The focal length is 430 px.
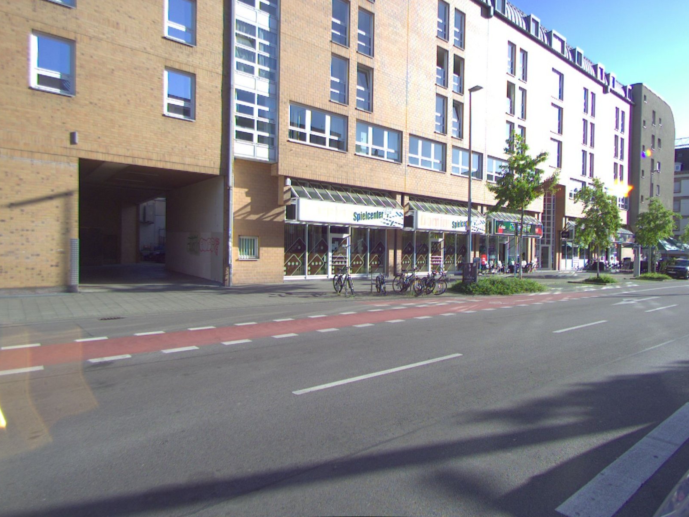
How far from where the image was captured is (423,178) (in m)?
24.7

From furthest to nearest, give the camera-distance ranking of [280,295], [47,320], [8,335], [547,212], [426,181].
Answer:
[547,212] > [426,181] > [280,295] > [47,320] > [8,335]

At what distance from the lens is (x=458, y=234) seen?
2842 cm

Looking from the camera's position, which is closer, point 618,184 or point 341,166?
point 341,166

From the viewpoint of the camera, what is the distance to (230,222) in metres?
17.6

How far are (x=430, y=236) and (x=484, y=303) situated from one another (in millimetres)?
13018

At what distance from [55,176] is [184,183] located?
7.26 meters

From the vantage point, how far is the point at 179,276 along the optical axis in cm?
1931

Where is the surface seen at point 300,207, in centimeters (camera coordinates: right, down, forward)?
(-194, -220, 1909)

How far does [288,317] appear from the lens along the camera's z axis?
34.6 feet

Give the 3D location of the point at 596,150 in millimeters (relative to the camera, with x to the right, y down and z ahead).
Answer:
(23778, -9790, 39256)

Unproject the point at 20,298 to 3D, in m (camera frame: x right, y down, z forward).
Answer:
(-9.06, 1.07, 12.40)

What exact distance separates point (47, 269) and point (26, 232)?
121 centimetres

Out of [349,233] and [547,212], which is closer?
[349,233]

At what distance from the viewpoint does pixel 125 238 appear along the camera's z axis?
30.4 m

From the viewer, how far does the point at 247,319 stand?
33.6 feet

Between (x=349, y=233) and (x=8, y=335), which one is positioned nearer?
(x=8, y=335)

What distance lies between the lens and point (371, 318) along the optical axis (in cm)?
1026

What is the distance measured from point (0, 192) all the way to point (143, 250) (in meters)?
24.6

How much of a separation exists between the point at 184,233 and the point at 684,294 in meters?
22.5

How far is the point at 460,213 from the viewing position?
26170mm

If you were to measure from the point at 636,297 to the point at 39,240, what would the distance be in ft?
68.8

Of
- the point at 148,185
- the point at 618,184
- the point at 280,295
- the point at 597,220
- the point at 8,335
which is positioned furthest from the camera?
the point at 618,184
